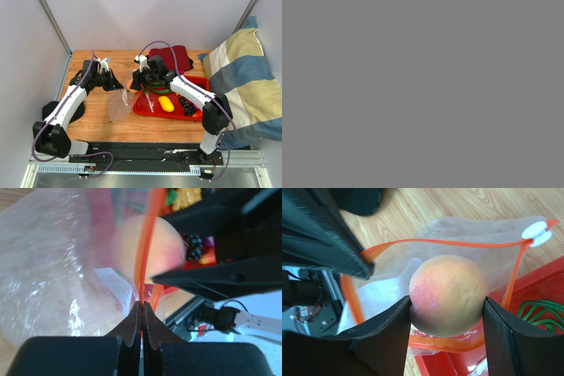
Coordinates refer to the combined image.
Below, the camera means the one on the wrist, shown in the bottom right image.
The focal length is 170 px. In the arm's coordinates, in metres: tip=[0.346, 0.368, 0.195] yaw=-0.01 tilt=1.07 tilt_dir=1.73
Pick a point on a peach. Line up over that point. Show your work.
Peach: pixel (447, 291)
Where the gripper would land: (445, 300)
Offset right in the image ≈ 0.012 m
Offset up in the image ≈ 0.004 m
Image right, in the arm's axes = (cos(yaw), sin(yaw)) = (cos(-0.01), sin(-0.01)) = (1.000, -0.010)
Image up, in the arm's axes = (-sin(yaw), cos(yaw)) = (0.010, 1.000)
Move = offset right × image right + offset up × image up = 0.012 × (1.000, -0.010) + 0.004 × (0.010, 1.000) = (0.012, 0.004) m
New position = tip + move = (0.346, 0.368) + (0.012, 0.004) = (0.358, 0.372) m
Distance to move = √(0.012² + 0.004²) = 0.013 m
Lined up before the move (within 0.02 m)? 0.013 < 0.02, so yes
